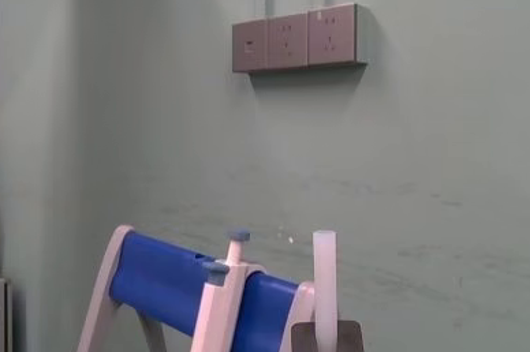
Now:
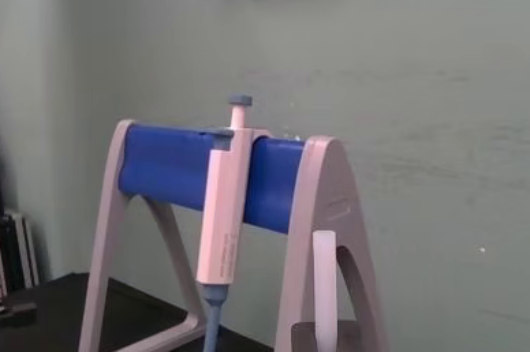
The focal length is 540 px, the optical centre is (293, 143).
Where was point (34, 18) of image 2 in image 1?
[46, 88]
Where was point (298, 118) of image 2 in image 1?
[294, 219]
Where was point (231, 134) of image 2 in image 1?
[226, 270]
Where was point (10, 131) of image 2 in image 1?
[5, 194]
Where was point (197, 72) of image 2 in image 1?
[198, 163]
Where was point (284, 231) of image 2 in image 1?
out of view
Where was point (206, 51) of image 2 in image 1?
[209, 143]
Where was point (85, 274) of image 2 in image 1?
out of view
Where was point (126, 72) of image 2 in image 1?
[128, 153]
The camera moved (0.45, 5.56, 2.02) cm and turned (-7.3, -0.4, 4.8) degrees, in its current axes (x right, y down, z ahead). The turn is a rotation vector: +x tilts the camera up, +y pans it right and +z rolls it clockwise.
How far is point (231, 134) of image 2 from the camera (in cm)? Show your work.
Match in image 1: (226, 270)
Lens distortion: small
With the camera's turn undone = (226, 270) rotated by (7.3, 0.4, -4.8) degrees = (239, 204)
Disparity in y = 204 - 134 = 70 px
Pixels from centre = 204 - 143 = 61 px
Depth = (focal length · move down - pixels from centre · move ahead) / disparity = (540 · 5.56 - 61 · 2.02) / 70 = (3002.4 - 123.22) / 70 = 2879.18 / 70 = 41.1 cm
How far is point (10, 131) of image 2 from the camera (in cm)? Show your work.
Match in image 1: (5, 194)
Lens distortion: small
With the camera's turn undone = (5, 194) rotated by (7.3, 0.4, -4.8) degrees = (14, 149)
Disparity in y = 149 - 131 = 18 px
Pixels from centre = 149 - 143 = 6 px
Depth = (focal length · move down - pixels from centre · move ahead) / disparity = (540 · 5.56 - 6 · 2.02) / 18 = (3002.4 - 12.12) / 18 = 2990.28 / 18 = 166.1 cm
